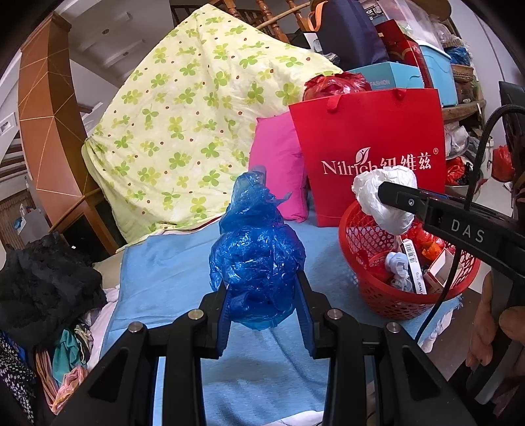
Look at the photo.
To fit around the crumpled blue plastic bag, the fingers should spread 5.5 centimeters.
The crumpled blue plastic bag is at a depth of 10.4 centimeters.
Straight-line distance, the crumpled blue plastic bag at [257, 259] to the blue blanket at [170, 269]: 66.8 centimeters.
